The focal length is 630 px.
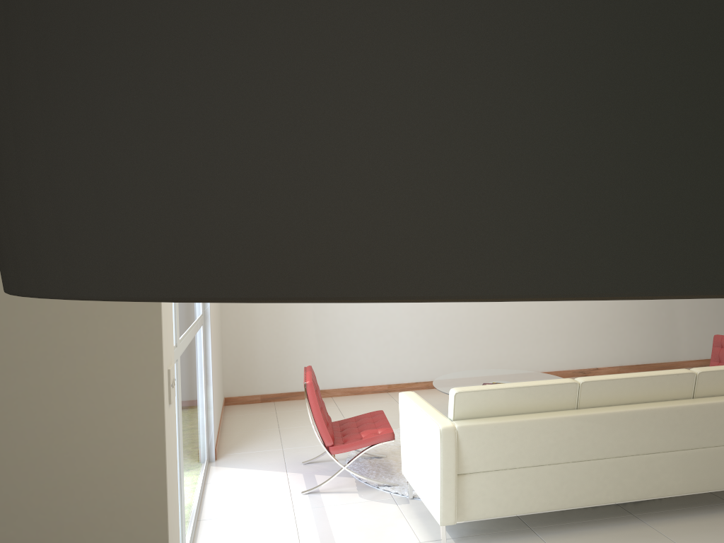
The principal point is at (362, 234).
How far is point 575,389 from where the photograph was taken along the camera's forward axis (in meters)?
3.71

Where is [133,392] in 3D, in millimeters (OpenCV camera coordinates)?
(-647, 447, 1769)

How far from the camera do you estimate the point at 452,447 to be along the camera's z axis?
3.51m

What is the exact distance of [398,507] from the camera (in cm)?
424

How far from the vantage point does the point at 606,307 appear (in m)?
8.39

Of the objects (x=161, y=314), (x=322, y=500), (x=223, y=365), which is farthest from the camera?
(x=223, y=365)

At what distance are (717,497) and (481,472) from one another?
1.84 metres

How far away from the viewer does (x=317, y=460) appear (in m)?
5.29

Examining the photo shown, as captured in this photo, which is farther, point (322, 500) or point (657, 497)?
point (322, 500)

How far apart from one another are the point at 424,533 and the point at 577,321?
5.15 m

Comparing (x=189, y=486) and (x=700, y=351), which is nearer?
(x=189, y=486)

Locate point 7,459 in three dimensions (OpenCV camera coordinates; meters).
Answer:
(-0.96, 0.61, 1.70)

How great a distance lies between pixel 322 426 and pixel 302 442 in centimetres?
139

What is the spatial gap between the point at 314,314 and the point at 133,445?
234 inches

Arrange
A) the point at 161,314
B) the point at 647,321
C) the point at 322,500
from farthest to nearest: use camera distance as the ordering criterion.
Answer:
1. the point at 647,321
2. the point at 322,500
3. the point at 161,314

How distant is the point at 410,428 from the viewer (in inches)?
163

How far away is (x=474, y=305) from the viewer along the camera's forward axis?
8054mm

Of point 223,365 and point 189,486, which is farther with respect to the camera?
point 223,365

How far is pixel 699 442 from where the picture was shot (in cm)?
383

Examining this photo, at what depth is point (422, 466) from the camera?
388cm

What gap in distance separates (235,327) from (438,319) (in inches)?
99.7

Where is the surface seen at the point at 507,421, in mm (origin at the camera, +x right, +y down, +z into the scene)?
(828, 1066, 3565)

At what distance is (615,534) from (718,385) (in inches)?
44.2
